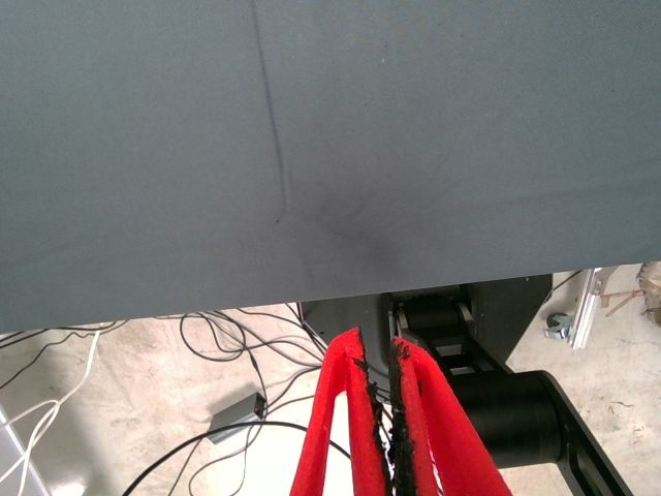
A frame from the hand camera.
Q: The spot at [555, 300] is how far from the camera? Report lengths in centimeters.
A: approximately 141.1 cm
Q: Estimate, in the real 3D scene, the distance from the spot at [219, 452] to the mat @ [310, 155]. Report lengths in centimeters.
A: approximately 171.4 cm
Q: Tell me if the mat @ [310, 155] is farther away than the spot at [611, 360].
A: no
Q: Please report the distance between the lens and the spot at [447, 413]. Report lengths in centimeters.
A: approximately 7.8 cm
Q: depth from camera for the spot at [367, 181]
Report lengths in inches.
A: approximately 10.7 in
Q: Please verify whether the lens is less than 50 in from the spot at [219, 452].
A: no
